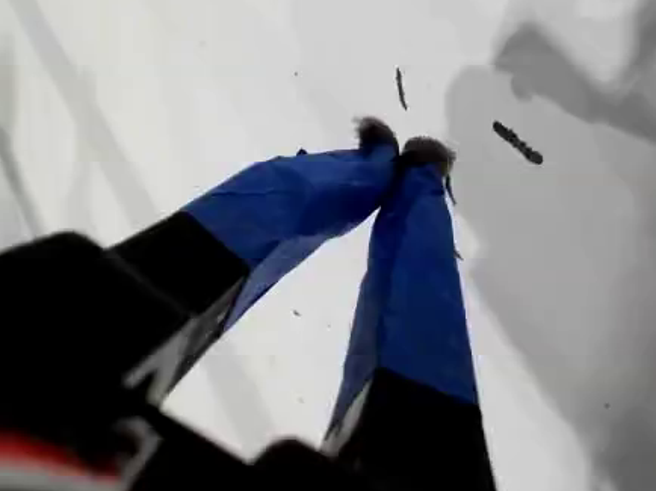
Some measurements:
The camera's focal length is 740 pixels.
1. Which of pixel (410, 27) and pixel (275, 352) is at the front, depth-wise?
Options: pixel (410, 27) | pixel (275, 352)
pixel (410, 27)
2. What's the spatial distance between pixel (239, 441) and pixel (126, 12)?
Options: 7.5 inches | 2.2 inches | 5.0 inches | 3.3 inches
7.5 inches
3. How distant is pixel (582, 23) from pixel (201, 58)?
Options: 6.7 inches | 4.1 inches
6.7 inches
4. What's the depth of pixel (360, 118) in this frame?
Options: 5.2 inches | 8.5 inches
8.5 inches
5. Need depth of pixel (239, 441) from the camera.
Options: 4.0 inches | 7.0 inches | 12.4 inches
12.4 inches
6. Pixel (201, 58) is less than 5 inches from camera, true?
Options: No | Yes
No
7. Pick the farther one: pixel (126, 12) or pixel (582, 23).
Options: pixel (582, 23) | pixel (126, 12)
pixel (126, 12)
